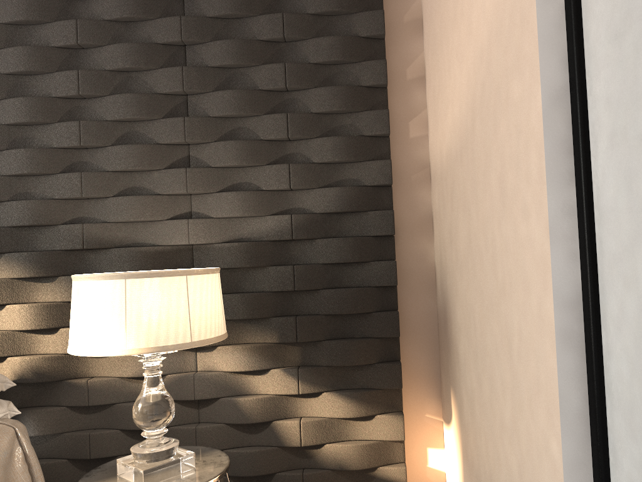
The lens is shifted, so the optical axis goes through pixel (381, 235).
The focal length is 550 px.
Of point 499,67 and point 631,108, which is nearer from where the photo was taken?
point 631,108

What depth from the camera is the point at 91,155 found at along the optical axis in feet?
7.13

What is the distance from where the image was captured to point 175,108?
2.19m

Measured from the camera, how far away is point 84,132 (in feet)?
7.00

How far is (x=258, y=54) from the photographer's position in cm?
218

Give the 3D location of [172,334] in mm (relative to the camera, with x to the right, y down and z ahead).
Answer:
(-594, 280, 1567)

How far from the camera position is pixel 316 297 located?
2.16 metres

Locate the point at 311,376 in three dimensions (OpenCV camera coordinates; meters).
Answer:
(-0.27, 0.55, 2.14)

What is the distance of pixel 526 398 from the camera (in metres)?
0.94

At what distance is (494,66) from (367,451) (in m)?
1.60

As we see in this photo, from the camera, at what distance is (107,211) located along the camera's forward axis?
2.15 m

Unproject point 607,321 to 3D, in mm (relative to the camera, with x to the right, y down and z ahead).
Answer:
(297, 112, 726)

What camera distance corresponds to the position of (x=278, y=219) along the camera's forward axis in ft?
7.06

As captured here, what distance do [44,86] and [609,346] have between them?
229 centimetres

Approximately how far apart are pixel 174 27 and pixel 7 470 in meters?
1.71

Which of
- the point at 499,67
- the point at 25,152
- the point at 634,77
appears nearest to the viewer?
the point at 634,77

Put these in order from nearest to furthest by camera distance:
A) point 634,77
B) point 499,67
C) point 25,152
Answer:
1. point 634,77
2. point 499,67
3. point 25,152

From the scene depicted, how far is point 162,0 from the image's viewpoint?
2188 millimetres

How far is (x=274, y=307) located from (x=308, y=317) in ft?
0.46

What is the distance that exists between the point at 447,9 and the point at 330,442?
1.61 meters

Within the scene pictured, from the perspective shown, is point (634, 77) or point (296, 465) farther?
point (296, 465)

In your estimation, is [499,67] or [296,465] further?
[296,465]

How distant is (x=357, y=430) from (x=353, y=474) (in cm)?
17
